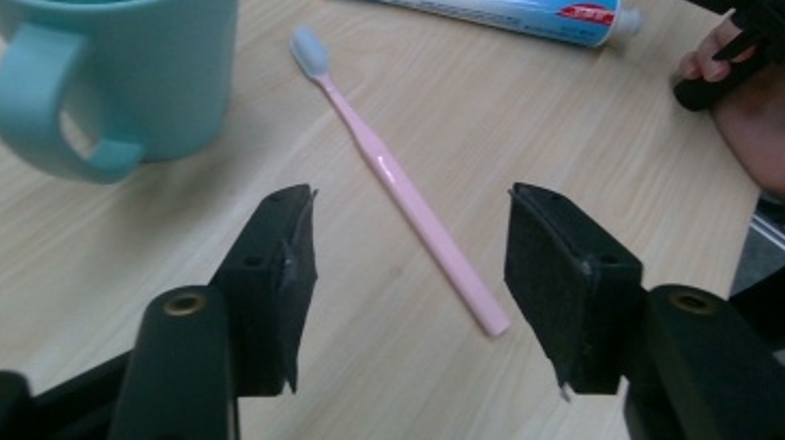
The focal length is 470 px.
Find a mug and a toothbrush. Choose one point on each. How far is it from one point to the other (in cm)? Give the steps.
Mug: at (110, 5), depth ≈ 12.5 cm
Toothbrush: at (307, 50), depth ≈ 25.1 cm
Gap in the image plane ≈ 4.5 cm
Depth gap = 25.1 − 12.5 = 12.6 cm
Distance = √(gap in the image plane² + depth gap²) = √(4.5² + 12.6²) = 13.4 cm
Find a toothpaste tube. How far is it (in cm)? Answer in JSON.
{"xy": [522, 1], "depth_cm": 28.4}
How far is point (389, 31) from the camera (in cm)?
28.3
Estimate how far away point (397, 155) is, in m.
0.244
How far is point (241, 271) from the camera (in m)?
0.066
